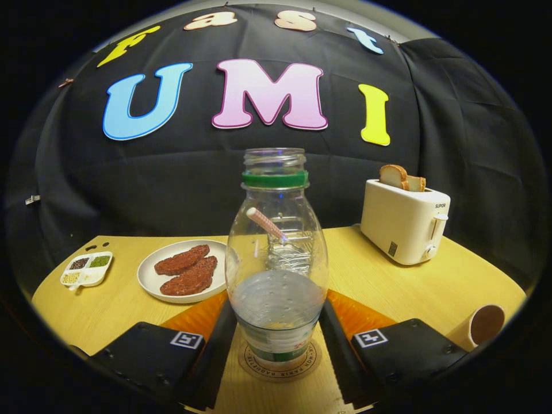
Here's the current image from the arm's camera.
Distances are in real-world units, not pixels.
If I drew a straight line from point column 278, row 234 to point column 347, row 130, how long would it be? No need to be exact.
Approximately 604 mm.
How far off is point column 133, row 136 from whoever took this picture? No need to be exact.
Depth: 389 mm.
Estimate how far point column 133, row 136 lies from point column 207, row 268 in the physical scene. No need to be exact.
I'd say 471 mm.
